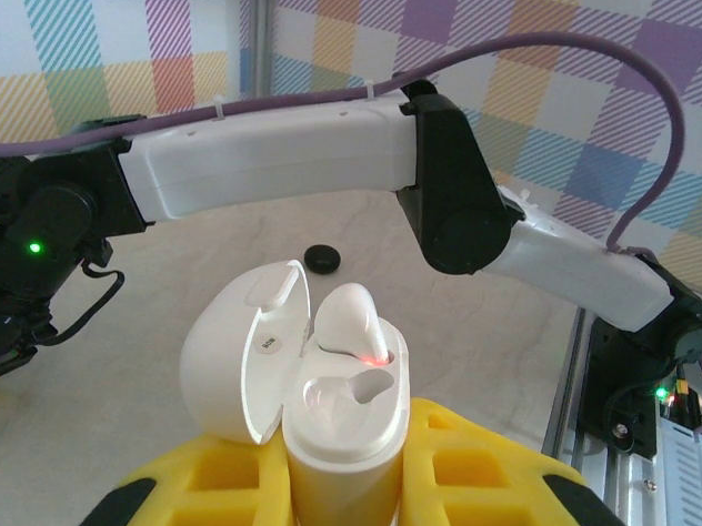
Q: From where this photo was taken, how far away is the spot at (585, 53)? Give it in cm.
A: Around 64.5 centimetres
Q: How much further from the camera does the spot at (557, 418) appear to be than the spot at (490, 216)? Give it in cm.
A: Around 15.7 centimetres
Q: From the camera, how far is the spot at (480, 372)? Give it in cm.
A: Around 48.0 centimetres
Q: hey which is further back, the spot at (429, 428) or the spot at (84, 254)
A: The spot at (84, 254)
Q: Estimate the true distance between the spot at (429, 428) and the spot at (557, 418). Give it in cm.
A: Around 43.9 centimetres
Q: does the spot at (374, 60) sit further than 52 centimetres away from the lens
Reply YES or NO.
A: YES
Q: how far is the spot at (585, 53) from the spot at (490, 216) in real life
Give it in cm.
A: Around 52.1 centimetres
